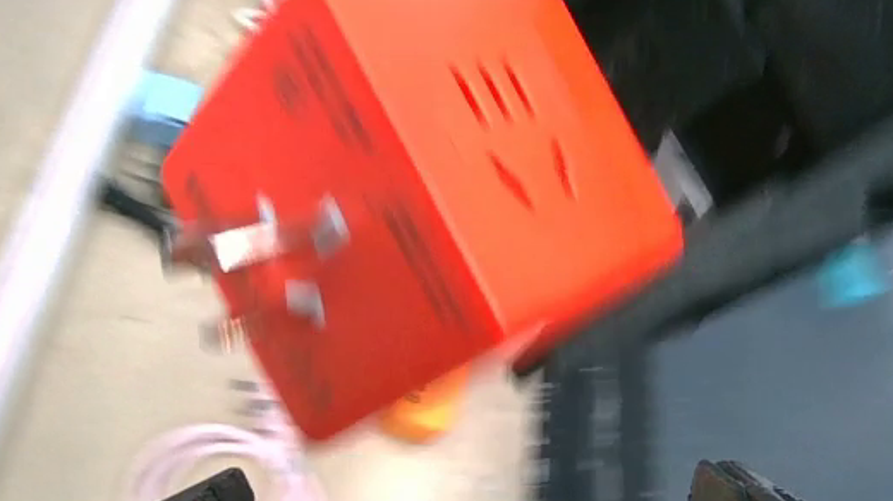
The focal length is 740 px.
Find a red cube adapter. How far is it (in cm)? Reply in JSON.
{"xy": [419, 201], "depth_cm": 10.0}
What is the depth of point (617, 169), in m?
0.13
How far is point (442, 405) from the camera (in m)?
0.51
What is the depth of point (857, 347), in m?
0.83
